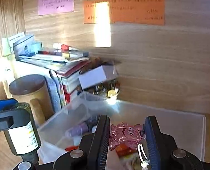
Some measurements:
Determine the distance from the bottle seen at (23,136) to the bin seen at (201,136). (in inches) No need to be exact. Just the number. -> 9
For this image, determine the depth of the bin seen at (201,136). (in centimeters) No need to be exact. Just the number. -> 23
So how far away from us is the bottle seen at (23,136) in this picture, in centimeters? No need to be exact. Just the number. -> 15
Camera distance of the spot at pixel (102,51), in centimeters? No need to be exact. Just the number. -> 45
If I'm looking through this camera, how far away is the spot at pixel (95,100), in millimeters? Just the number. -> 372
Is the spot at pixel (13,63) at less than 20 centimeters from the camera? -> No.
